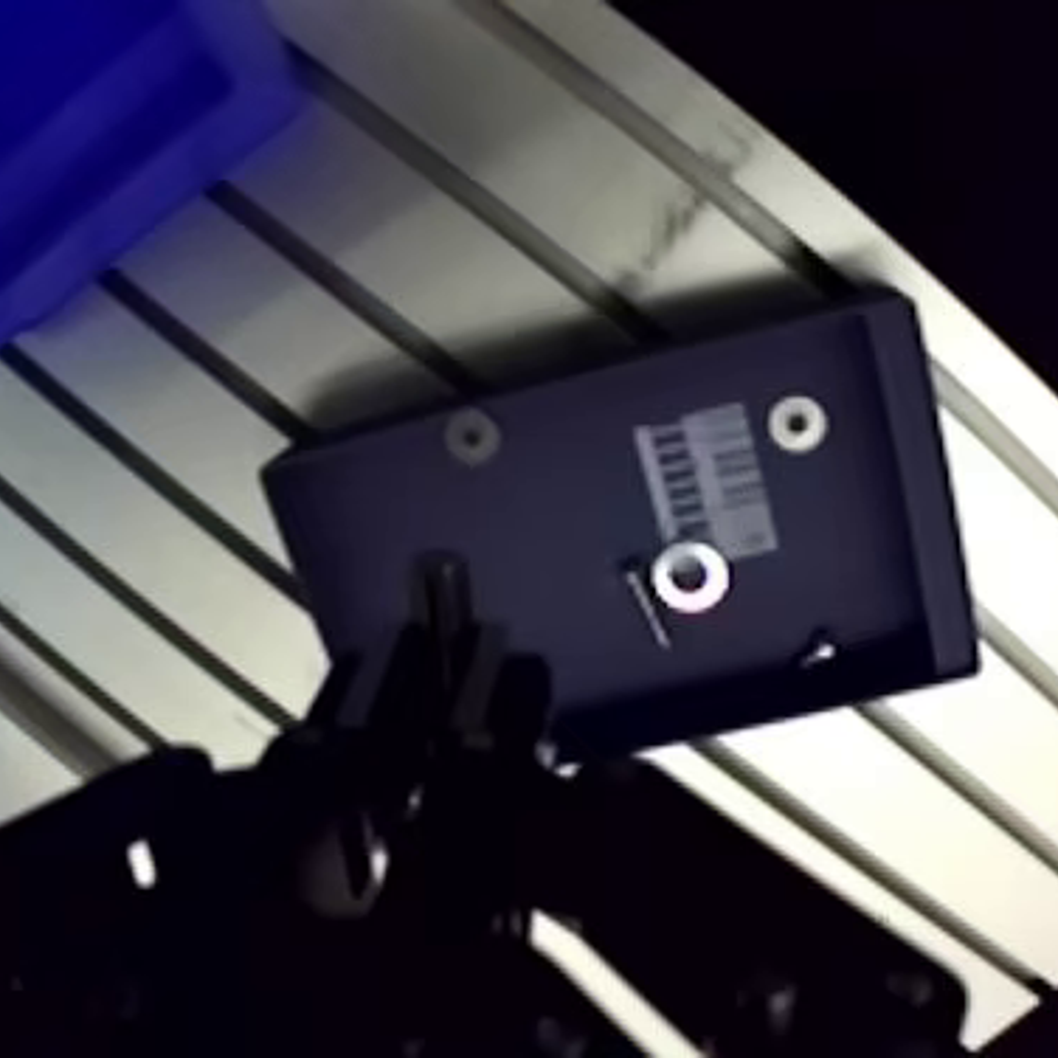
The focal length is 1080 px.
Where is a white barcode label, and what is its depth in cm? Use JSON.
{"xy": [713, 474], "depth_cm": 34.5}
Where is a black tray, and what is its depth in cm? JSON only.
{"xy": [547, 550], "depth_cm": 35.9}
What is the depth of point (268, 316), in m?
0.34
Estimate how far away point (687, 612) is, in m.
0.36
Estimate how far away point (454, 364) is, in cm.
35.0
